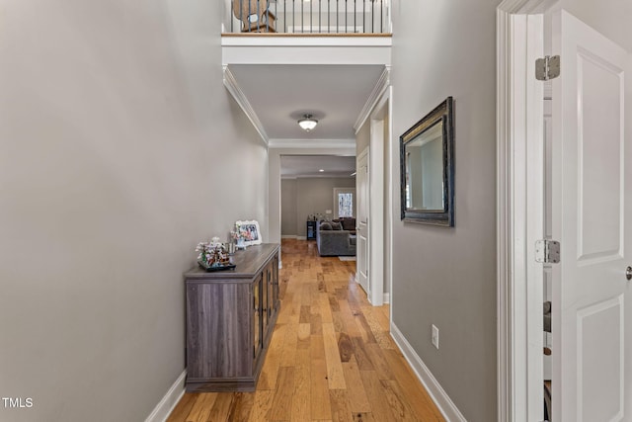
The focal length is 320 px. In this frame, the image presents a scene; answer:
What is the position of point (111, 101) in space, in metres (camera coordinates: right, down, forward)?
(-0.88, -0.47, 1.35)

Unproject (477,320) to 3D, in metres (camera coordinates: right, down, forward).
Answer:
(0.76, 0.52, 1.49)

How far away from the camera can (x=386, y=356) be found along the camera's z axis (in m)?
2.58

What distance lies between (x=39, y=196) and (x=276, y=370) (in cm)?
192

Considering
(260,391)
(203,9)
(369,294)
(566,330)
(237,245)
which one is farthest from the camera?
(369,294)

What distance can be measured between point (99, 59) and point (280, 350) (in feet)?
7.73

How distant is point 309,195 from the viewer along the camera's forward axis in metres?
12.8

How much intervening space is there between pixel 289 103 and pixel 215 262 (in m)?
2.46

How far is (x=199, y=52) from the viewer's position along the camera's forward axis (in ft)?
7.80

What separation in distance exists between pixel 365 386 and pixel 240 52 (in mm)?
2930

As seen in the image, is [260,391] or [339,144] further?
[339,144]

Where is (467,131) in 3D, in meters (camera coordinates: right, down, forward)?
(0.76, -0.40, 1.58)

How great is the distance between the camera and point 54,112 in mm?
1059

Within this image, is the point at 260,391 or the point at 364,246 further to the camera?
the point at 364,246

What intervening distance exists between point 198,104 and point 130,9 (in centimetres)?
86

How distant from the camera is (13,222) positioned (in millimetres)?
914

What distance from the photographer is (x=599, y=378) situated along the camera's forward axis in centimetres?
135

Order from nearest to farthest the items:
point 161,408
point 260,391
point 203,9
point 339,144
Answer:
point 161,408 → point 260,391 → point 203,9 → point 339,144

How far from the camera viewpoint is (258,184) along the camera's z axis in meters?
4.98

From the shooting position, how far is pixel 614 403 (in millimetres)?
1418

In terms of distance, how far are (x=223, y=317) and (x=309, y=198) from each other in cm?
1077

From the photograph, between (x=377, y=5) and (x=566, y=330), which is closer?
(x=566, y=330)

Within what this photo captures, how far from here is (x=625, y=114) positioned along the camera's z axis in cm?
145
